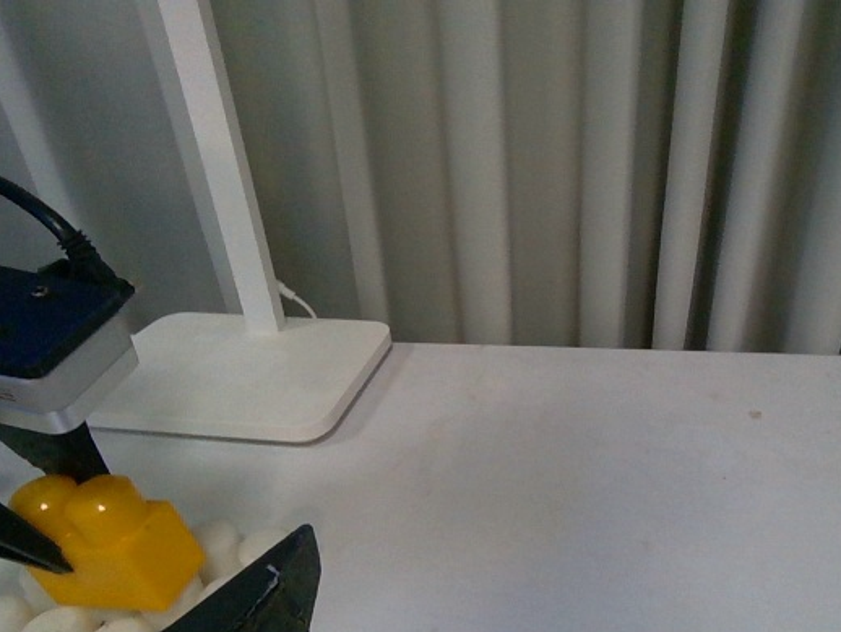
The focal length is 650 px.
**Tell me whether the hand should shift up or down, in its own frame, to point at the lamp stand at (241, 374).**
It's down in the gripper's frame.

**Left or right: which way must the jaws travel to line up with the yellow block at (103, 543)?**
Confirmed: left.

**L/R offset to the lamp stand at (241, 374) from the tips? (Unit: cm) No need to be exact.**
Something like 21 centimetres to the left.

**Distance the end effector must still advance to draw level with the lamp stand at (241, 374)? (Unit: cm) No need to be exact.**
Looks like 33 centimetres.

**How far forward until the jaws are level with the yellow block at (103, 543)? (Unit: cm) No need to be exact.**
11 centimetres.

